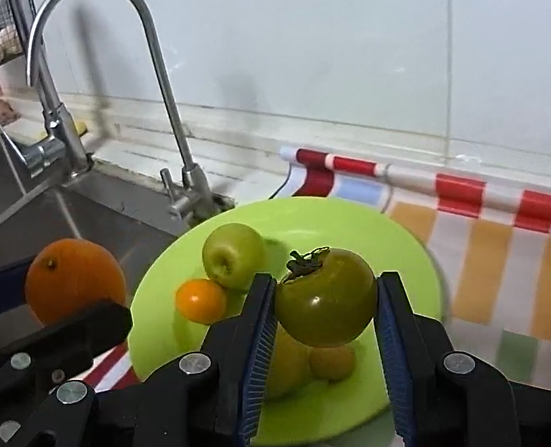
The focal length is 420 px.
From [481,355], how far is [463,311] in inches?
1.51

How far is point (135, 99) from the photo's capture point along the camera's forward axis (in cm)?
54.7

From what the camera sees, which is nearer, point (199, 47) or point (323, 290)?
point (323, 290)

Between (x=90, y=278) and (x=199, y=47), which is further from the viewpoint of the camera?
(x=199, y=47)

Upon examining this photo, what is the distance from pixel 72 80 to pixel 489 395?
28.95 inches

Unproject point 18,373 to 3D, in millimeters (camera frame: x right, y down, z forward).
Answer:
(-76, 46, 100)

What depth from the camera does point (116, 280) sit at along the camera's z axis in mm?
155

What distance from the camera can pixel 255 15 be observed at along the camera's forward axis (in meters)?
0.358

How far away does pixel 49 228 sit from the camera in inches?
19.06

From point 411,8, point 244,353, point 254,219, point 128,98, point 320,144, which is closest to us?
point 244,353

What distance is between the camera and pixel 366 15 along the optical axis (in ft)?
0.983

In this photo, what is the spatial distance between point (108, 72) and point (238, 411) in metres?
0.589

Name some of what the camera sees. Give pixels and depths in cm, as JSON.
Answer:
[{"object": "green persimmon-like fruit", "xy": [327, 297], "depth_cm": 11.0}]

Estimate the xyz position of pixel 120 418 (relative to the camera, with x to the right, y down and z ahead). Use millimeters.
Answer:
(-32, 40, 75)

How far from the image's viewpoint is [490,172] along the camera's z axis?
0.313 metres

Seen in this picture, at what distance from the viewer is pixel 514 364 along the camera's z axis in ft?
0.736

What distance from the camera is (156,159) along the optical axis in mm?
526

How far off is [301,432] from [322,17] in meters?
0.312
